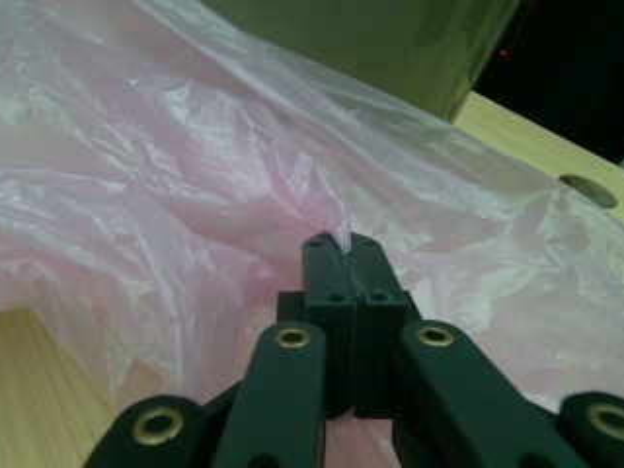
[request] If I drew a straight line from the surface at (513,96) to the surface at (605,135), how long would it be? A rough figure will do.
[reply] 16 inches.
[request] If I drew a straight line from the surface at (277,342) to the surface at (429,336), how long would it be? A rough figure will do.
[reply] 1 inch.
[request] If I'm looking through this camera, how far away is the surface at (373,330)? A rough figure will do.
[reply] 3 inches.
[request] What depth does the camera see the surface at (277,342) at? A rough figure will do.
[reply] 3 inches.
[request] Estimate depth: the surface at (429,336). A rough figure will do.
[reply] 3 inches.
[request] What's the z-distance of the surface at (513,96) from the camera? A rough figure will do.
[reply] 73 inches.
